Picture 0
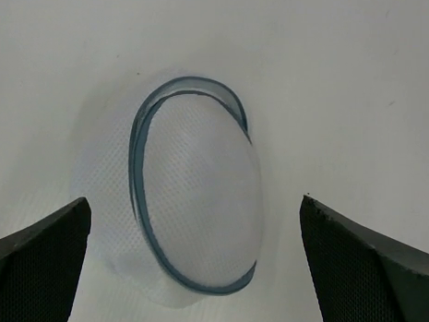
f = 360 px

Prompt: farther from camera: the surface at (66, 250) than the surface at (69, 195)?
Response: nope

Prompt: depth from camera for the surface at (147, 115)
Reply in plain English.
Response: Measured from the camera, the surface at (147, 115) is 0.270 m away.

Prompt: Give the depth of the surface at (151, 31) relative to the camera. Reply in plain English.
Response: Seen from the camera, the surface at (151, 31) lies at a depth of 0.385 m.

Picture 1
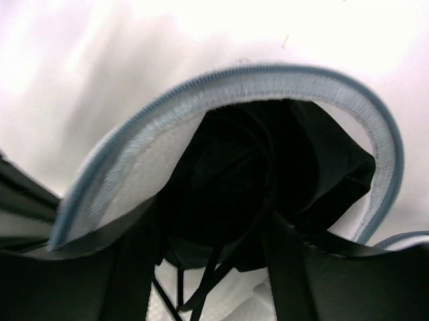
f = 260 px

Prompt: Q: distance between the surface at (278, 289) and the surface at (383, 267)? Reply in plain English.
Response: The distance of the surface at (278, 289) from the surface at (383, 267) is about 0.067 m.

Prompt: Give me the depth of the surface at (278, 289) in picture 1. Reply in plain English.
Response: Along the camera's viewing axis, the surface at (278, 289) in picture 1 is 0.103 m out.

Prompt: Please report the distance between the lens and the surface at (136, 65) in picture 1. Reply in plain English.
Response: The distance from the camera to the surface at (136, 65) in picture 1 is 0.206 m.

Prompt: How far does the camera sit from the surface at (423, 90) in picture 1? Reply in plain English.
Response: The distance between the lens and the surface at (423, 90) in picture 1 is 0.170 m.

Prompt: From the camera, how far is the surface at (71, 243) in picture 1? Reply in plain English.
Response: From where the picture was taken, the surface at (71, 243) in picture 1 is about 0.080 m away.

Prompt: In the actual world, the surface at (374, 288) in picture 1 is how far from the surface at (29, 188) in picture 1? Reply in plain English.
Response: The real-world distance between the surface at (374, 288) in picture 1 and the surface at (29, 188) in picture 1 is approximately 0.154 m.

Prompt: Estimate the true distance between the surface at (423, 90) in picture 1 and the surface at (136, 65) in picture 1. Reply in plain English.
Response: The segment joining the surface at (423, 90) in picture 1 and the surface at (136, 65) in picture 1 has a length of 0.203 m.

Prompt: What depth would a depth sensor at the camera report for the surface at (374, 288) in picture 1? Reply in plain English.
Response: The surface at (374, 288) in picture 1 sits 0.047 m from the camera.

